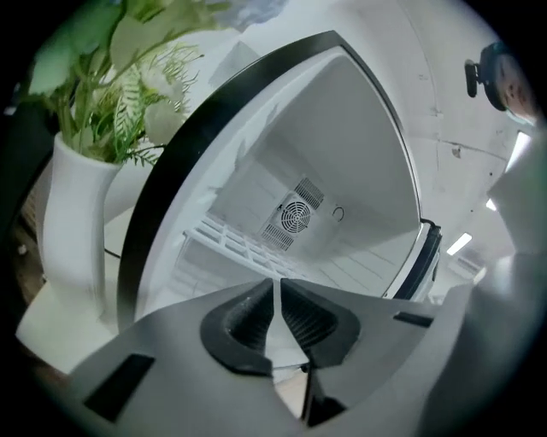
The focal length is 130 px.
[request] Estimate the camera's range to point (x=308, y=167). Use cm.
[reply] 28.7 centimetres
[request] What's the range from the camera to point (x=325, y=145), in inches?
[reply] 8.1 inches
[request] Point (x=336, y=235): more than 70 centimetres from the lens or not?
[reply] No
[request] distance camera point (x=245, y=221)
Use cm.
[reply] 28.2 centimetres
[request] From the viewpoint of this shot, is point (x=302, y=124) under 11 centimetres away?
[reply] No
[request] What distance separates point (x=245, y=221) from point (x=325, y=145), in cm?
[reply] 22.1 centimetres
